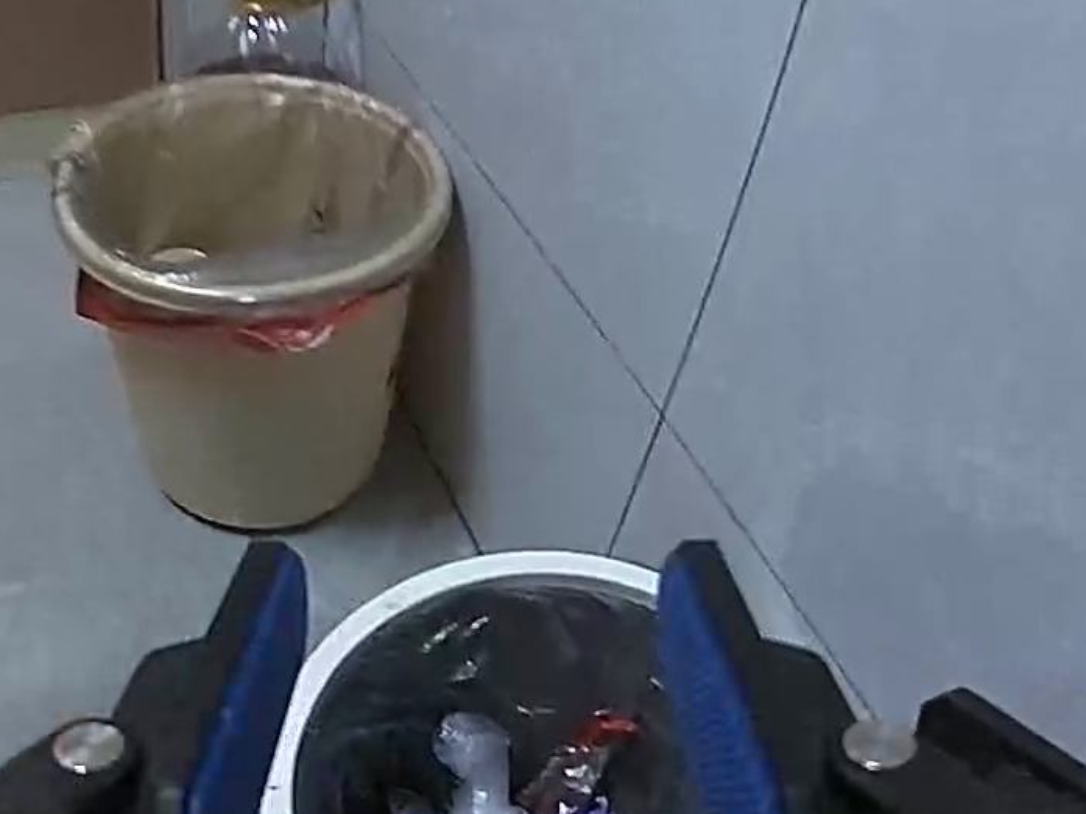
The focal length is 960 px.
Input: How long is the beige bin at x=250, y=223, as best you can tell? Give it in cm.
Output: roughly 34.7 centimetres
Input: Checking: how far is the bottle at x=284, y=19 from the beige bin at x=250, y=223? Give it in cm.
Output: roughly 17.5 centimetres
